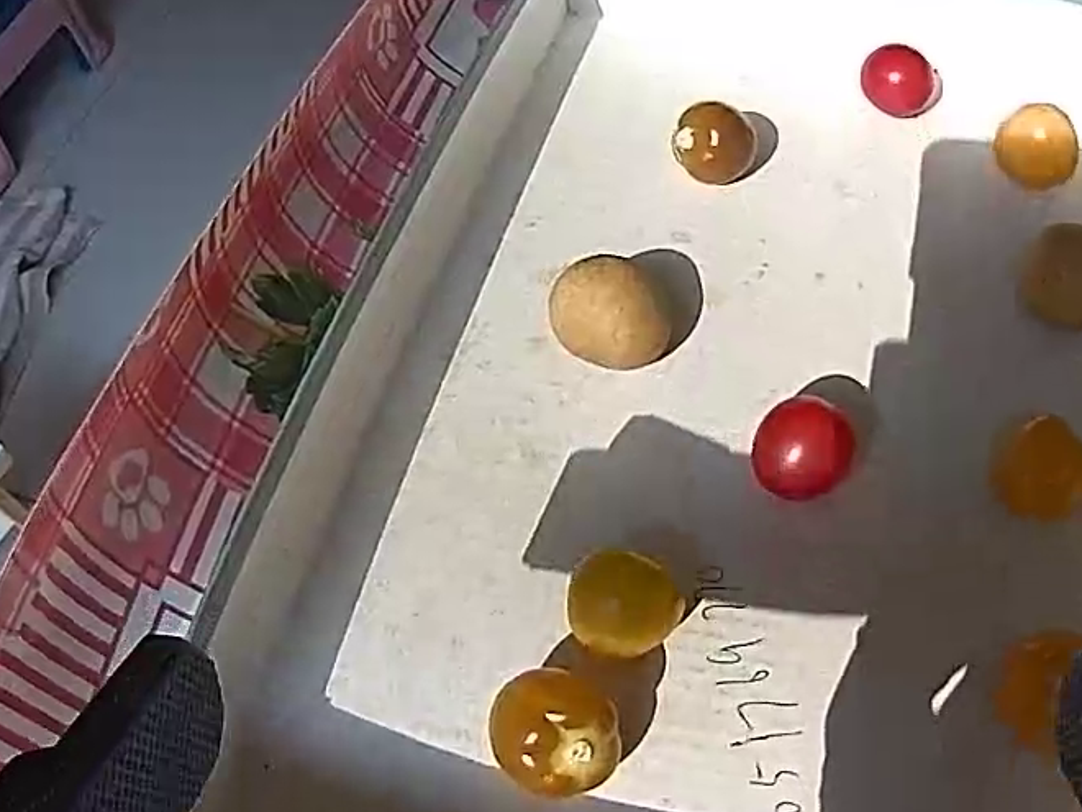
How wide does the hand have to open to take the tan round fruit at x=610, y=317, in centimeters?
2.6 cm.
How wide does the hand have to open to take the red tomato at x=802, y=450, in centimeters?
2.1 cm.
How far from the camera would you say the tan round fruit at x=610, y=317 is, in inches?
8.5 in.
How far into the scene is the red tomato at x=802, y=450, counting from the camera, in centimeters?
19.8 cm.
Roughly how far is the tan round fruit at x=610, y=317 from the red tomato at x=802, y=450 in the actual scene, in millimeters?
50 mm.
